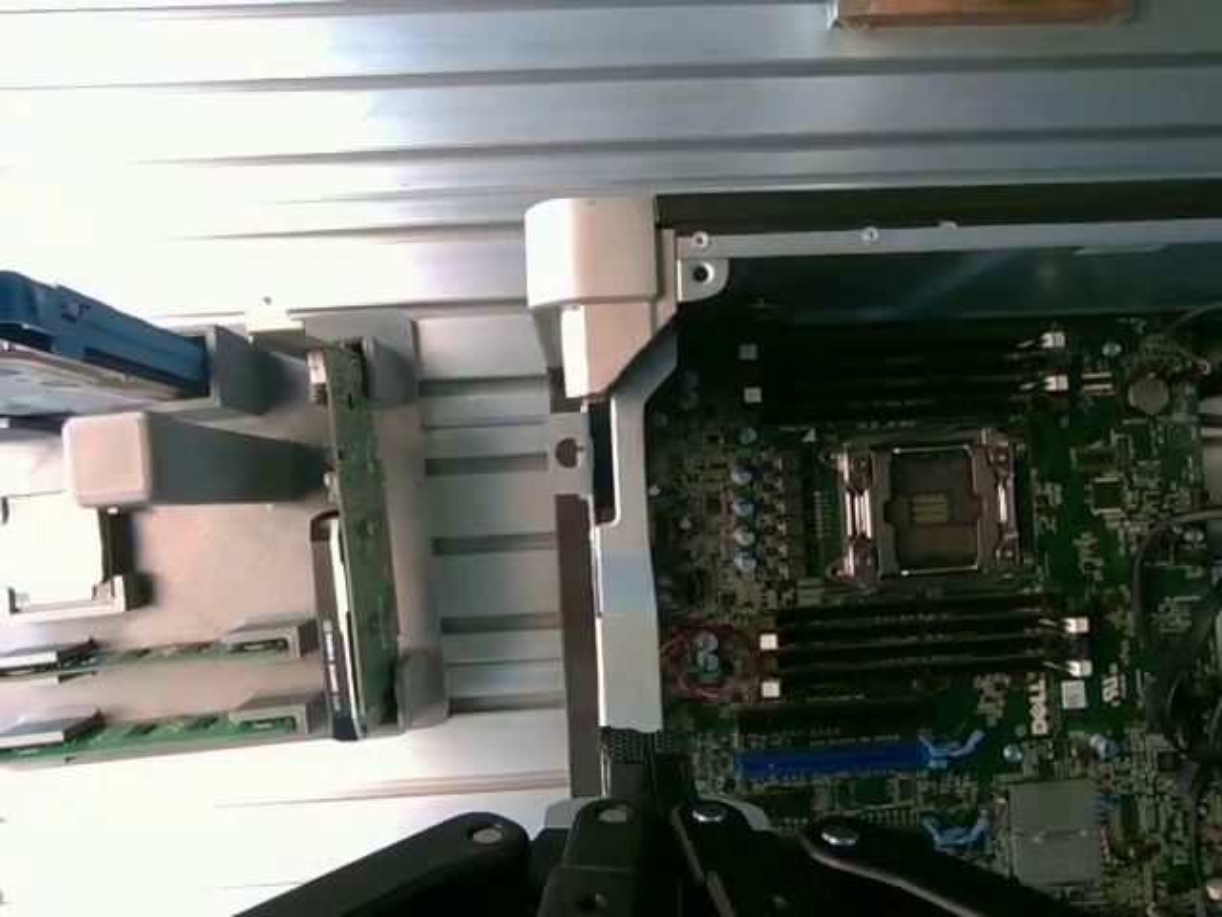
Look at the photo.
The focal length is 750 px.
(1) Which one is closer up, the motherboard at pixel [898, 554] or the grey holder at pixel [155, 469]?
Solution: That's the grey holder.
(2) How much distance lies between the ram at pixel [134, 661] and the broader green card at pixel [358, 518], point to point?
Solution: 14.0 cm or so.
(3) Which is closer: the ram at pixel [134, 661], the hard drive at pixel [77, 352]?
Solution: Closer: the hard drive
